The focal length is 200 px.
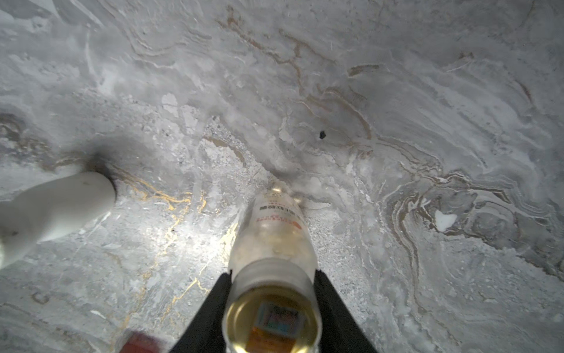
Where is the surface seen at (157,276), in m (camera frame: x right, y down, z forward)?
(-0.105, 0.090, 0.180)

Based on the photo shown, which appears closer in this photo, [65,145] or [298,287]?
[298,287]

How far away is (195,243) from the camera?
0.573 feet

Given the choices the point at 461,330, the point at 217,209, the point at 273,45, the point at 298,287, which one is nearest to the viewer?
the point at 298,287

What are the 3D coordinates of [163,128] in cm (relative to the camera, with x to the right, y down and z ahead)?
(-8.5, -3.1, 15.4)

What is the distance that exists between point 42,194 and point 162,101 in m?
0.088

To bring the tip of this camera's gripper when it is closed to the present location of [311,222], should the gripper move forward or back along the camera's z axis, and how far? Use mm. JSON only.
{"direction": "forward", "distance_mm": 80}

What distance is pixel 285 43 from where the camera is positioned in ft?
0.476

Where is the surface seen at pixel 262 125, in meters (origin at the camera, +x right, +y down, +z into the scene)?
(-0.008, -0.034, 0.156)

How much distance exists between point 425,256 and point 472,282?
0.060m

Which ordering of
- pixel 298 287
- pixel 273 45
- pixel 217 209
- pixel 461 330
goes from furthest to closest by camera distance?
pixel 461 330 → pixel 217 209 → pixel 273 45 → pixel 298 287

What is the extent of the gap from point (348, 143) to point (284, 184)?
0.061 metres

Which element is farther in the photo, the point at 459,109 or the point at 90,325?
the point at 90,325

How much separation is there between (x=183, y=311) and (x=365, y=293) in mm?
176

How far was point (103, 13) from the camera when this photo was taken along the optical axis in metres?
0.137

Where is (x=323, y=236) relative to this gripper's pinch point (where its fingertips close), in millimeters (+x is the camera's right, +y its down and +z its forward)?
(47, 4, 83)

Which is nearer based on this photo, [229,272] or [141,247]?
[229,272]

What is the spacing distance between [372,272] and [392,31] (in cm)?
19.1

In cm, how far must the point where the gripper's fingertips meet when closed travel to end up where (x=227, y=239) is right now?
9.0

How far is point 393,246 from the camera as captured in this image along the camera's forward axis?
18.2cm

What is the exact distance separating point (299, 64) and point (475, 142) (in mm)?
160

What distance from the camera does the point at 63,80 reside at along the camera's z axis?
0.144m

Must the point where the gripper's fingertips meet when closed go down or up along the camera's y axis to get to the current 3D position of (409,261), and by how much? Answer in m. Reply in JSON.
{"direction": "down", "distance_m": 0.029}

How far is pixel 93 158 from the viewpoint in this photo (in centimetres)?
15.6

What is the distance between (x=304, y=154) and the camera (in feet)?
0.531

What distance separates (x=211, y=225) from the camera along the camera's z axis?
0.172 meters

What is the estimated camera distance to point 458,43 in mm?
149
